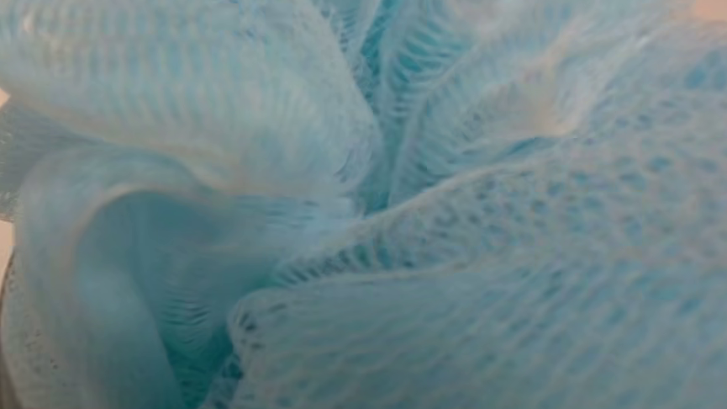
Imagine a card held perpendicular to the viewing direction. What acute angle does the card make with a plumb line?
~70 deg
